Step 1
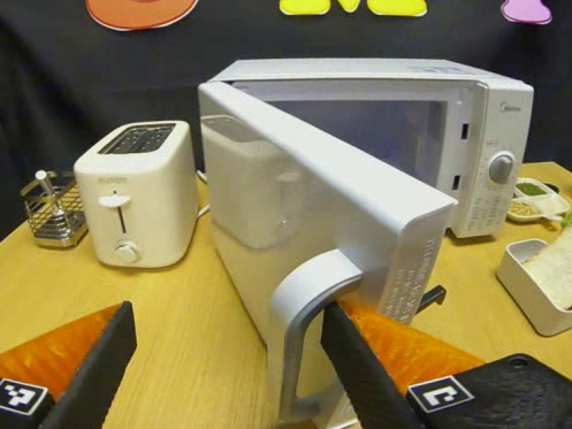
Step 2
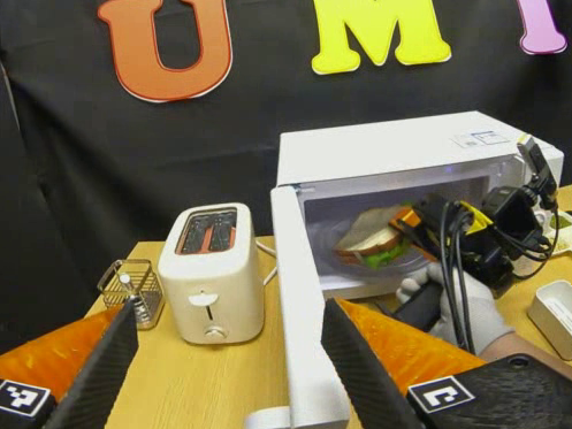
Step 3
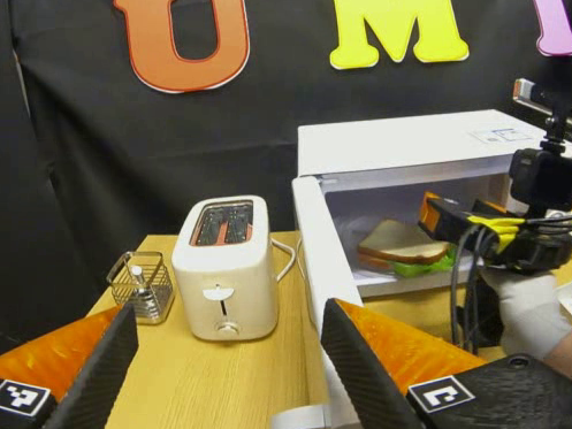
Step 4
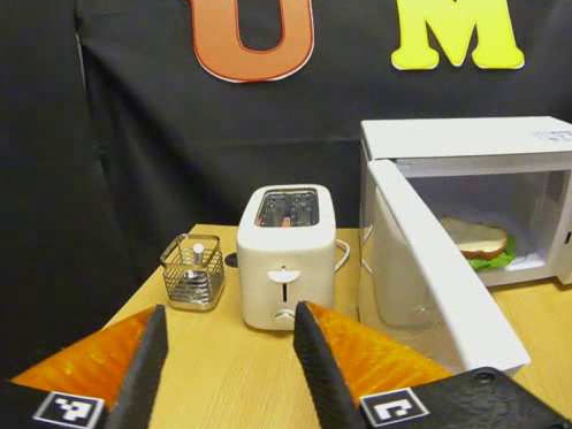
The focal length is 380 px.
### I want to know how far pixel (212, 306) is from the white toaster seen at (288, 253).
6.9 inches

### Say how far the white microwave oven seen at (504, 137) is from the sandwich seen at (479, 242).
6.6 inches

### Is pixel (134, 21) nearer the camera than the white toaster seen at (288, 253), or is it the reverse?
The white toaster seen at (288, 253)

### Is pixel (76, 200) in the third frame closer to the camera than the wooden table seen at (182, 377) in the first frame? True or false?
False

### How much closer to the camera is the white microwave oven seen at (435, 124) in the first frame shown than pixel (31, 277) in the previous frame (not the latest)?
9.8 inches

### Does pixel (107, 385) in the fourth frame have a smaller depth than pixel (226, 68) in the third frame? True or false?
True

